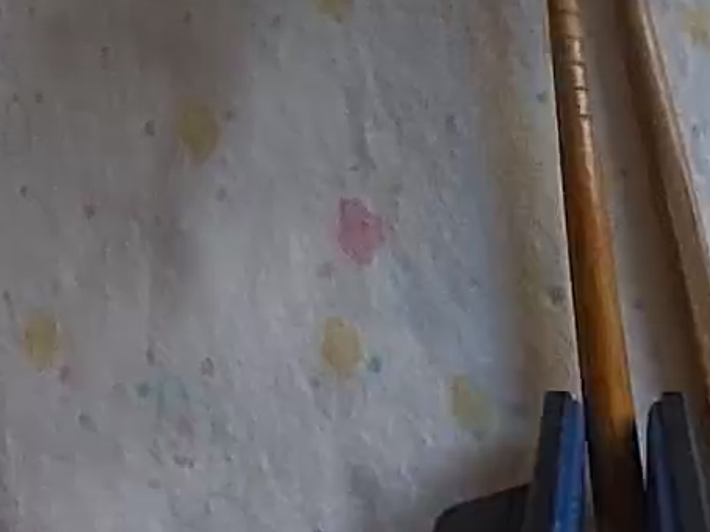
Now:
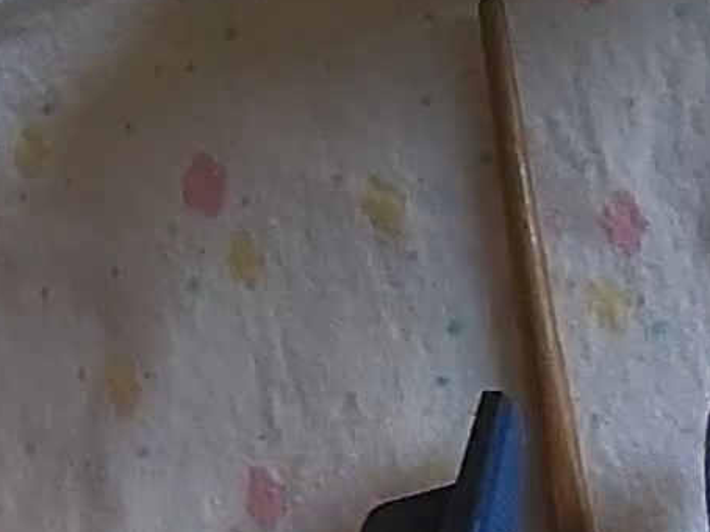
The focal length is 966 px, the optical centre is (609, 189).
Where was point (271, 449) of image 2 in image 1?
[364, 180]
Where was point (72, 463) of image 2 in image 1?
[141, 220]
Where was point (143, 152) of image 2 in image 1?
out of view
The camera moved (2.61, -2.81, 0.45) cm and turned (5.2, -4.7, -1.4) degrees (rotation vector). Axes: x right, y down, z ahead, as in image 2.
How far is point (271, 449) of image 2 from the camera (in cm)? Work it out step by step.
In image 1: (364, 180)
Lens distortion: too large to triangulate
Depth ≈ 13.3 cm
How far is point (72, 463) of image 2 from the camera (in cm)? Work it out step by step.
In image 1: (141, 220)
Lens distortion: too large to triangulate
Depth ≈ 13.1 cm
